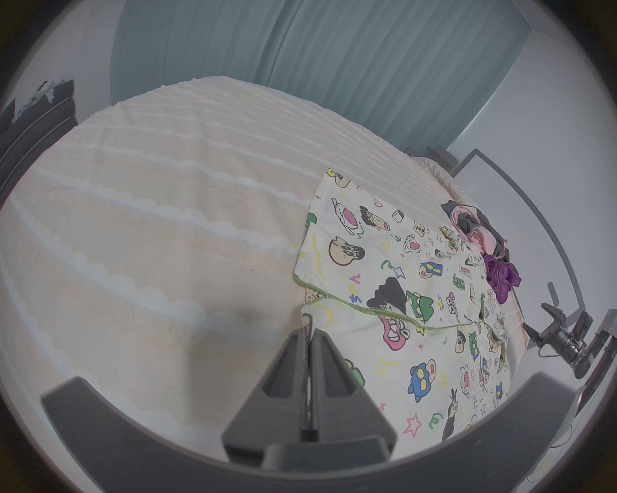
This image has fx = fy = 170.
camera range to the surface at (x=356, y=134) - 637 mm.
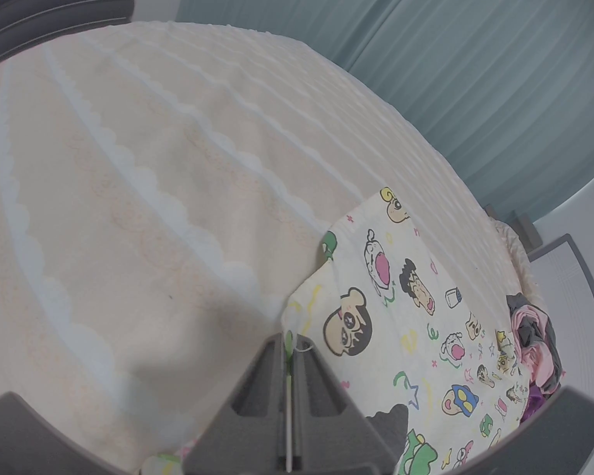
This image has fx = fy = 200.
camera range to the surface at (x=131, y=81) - 132 mm.
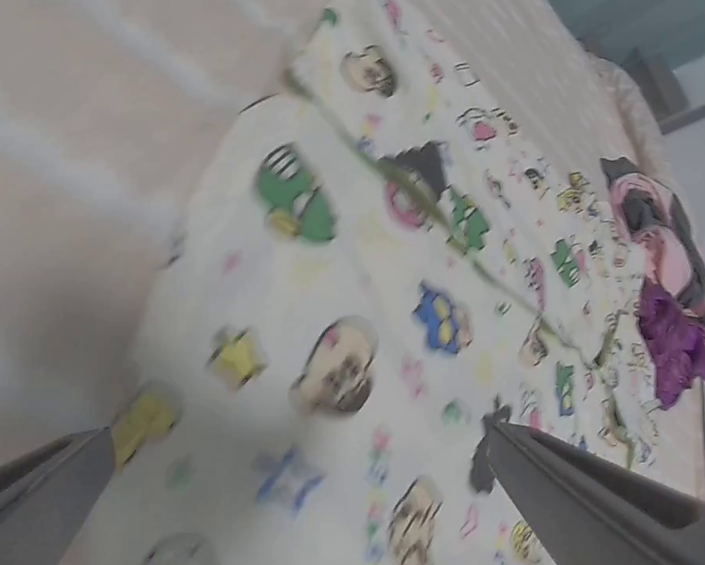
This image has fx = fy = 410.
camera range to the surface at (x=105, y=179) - 132 mm.
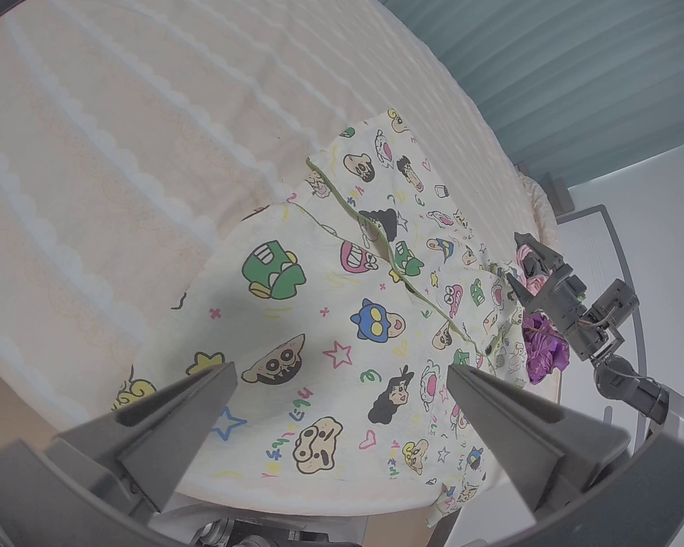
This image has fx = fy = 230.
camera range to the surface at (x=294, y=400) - 157 mm.
